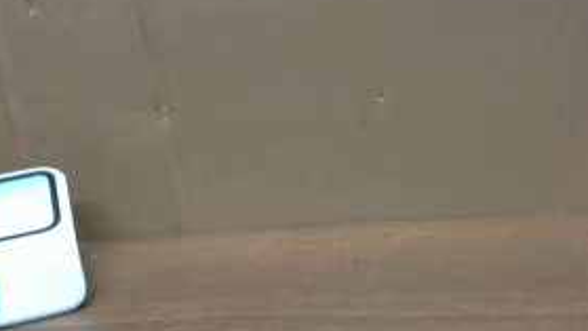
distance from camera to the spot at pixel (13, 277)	50 cm.
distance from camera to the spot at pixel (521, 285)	50 cm.
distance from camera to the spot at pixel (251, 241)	62 cm.
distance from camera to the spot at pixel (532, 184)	61 cm.
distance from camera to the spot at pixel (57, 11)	60 cm.
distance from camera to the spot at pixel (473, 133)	60 cm.
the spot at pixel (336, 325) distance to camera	47 cm.
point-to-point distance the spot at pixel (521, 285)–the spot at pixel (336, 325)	14 cm.
